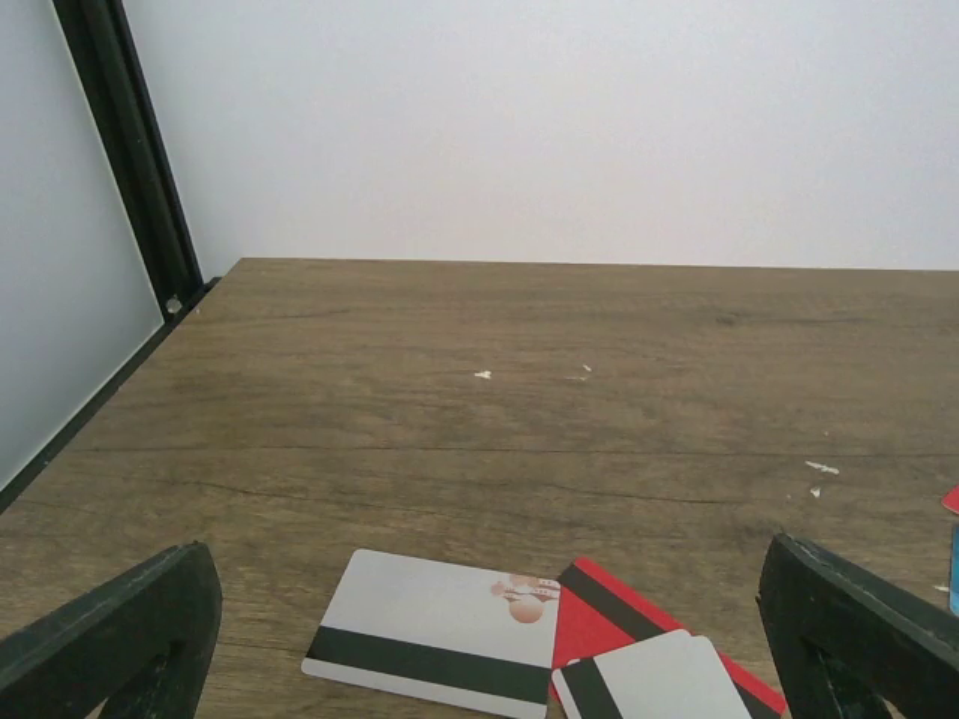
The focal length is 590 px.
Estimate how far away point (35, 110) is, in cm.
35.9
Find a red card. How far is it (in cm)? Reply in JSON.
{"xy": [604, 614], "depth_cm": 22.2}
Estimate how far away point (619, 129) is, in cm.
42.9
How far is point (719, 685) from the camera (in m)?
0.199
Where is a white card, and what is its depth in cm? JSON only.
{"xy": [457, 635], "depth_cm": 21.5}
